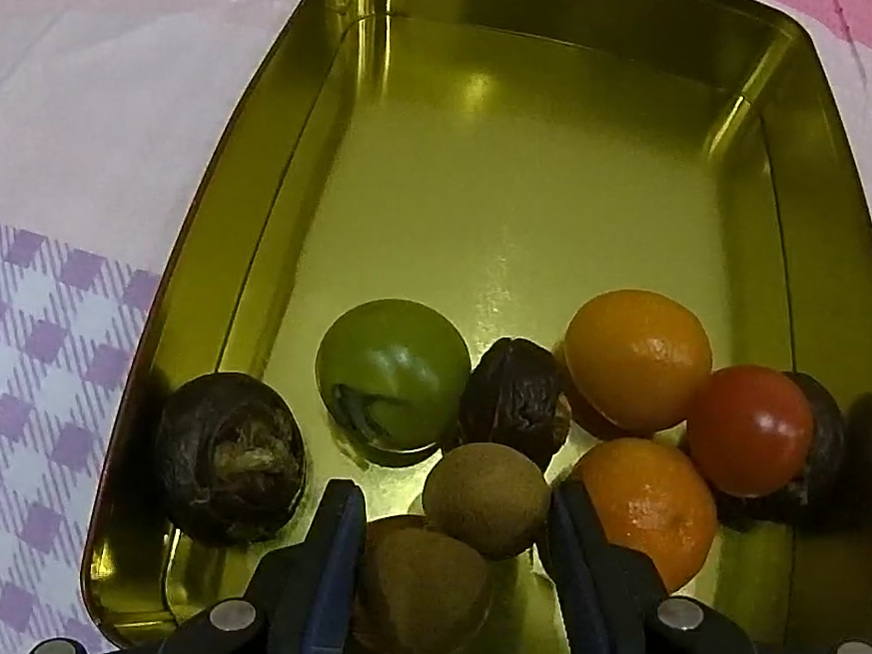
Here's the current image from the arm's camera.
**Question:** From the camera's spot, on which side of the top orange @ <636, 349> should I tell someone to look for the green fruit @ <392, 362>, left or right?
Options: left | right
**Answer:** left

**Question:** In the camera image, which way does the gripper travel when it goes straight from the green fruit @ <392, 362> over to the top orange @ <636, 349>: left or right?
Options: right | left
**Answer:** right

